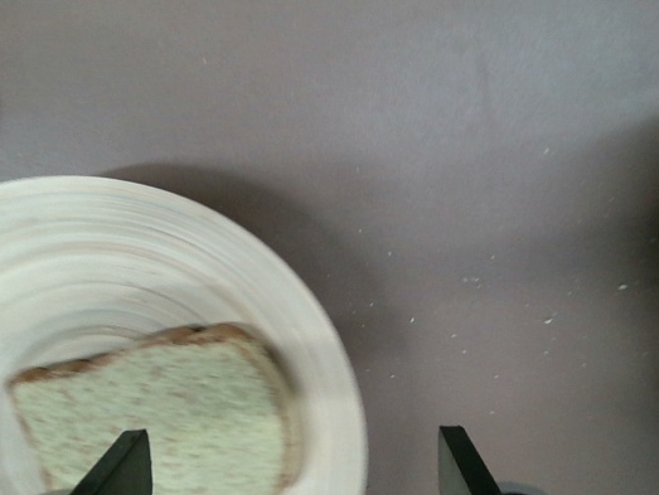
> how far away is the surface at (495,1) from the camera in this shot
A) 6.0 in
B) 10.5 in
B
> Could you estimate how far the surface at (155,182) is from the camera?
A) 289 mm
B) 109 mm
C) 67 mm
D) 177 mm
A
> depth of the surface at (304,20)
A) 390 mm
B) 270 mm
B
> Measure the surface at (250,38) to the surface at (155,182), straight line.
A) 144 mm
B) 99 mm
B
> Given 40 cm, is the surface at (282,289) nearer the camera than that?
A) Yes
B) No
A
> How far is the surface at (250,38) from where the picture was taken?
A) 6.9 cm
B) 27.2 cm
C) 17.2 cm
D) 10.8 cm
B
